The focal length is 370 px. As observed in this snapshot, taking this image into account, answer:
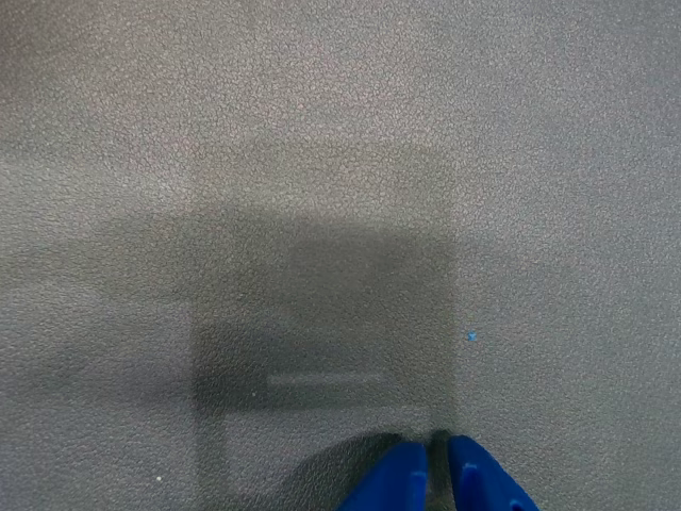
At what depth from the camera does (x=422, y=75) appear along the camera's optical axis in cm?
6.9

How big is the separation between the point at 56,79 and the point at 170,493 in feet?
0.248

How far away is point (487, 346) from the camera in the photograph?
0.235 feet

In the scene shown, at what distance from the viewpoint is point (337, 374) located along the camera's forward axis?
69 millimetres

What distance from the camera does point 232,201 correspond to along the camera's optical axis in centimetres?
6.6

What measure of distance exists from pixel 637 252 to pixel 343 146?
0.063 meters

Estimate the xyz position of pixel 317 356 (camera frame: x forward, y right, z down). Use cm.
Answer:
(6.8, -0.4, 1.8)

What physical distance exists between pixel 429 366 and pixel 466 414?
1.2cm

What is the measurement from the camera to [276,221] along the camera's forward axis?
0.067 metres

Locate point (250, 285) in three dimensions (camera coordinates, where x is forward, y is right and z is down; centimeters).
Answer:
(6.7, -1.6, 0.5)

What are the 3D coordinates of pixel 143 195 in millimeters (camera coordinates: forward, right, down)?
(65, -34, -11)

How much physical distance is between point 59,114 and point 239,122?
3.1cm

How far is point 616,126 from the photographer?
7.3 centimetres

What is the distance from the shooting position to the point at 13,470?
0.209ft

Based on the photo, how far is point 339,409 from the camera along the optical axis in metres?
0.069

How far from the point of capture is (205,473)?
67 mm

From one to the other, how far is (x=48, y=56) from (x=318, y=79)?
0.047m

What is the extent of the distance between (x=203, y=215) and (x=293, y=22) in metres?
0.038
